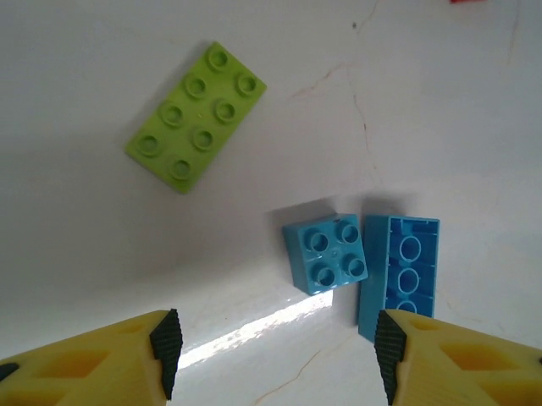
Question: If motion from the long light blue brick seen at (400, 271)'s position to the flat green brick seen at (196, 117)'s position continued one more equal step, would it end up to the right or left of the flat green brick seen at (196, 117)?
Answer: left

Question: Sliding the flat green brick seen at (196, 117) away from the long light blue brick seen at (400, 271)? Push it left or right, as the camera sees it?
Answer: left

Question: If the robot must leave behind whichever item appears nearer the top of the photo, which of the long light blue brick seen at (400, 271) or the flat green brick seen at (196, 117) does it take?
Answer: the long light blue brick

